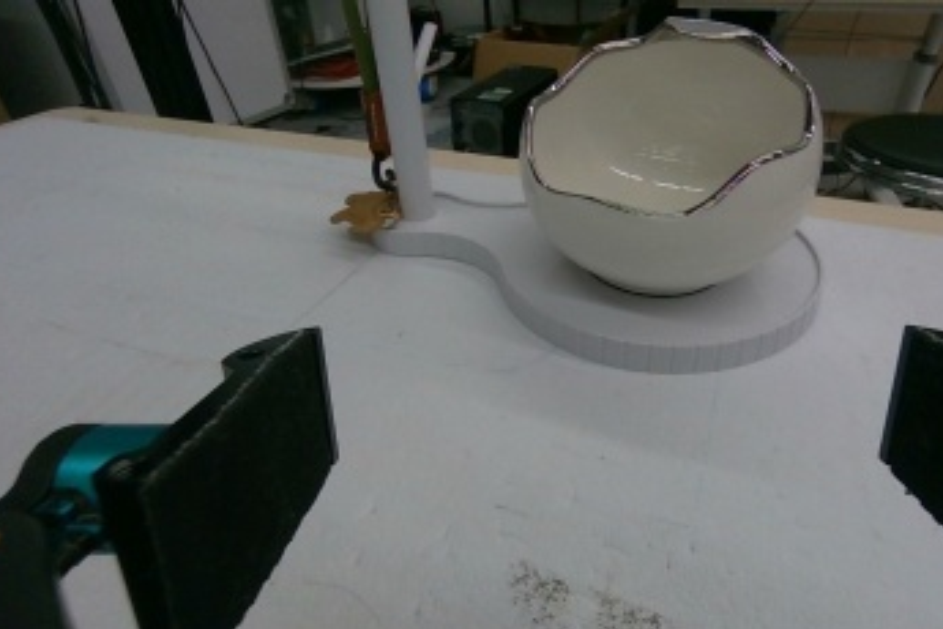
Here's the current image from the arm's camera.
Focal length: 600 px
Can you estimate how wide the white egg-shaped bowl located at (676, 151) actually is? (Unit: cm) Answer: Approximately 12.5 centimeters.
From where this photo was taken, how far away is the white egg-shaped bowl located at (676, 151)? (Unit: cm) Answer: Approximately 31.1 centimeters.
